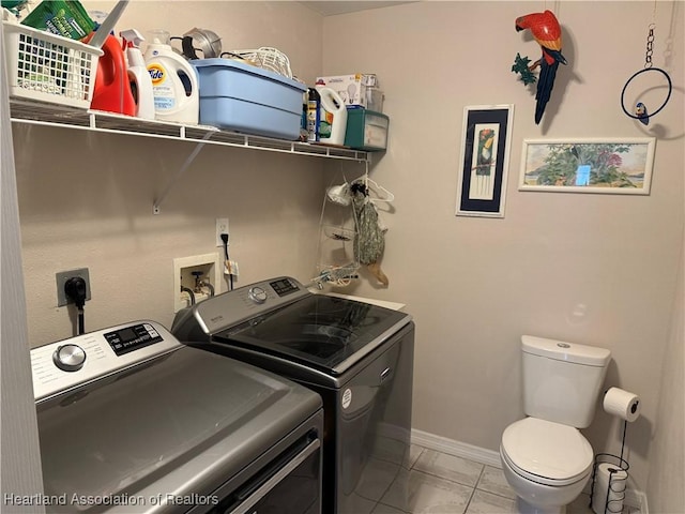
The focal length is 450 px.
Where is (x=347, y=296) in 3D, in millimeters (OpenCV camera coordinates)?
(29, 232, 2678)

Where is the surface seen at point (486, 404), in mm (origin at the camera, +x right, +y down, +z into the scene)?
(771, 788, 2416)

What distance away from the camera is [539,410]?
6.94ft

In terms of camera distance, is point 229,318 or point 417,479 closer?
point 229,318

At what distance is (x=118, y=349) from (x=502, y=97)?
6.46 ft

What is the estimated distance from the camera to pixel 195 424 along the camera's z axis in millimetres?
1002

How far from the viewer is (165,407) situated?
3.50 feet

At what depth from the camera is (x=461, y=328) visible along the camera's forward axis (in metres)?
2.41

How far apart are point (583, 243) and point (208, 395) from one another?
1.79 metres

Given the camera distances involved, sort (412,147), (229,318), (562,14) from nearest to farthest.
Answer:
(229,318)
(562,14)
(412,147)

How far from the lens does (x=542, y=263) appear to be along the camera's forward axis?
2.19m

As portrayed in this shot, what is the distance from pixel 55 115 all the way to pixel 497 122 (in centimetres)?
185

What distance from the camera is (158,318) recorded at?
5.55 ft

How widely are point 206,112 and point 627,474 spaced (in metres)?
2.41

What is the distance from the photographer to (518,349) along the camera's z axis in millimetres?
2293

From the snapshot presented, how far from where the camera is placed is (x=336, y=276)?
246cm

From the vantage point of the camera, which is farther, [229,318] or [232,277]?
[232,277]

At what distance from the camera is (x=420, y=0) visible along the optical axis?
2283 mm

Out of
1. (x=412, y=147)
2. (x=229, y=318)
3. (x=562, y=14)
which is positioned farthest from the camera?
(x=412, y=147)

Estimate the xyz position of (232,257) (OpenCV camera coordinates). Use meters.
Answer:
(-0.49, 0.00, 2.02)

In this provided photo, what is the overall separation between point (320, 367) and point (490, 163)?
1442mm

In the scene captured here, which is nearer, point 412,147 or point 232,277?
point 232,277

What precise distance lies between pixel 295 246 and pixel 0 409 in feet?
6.46
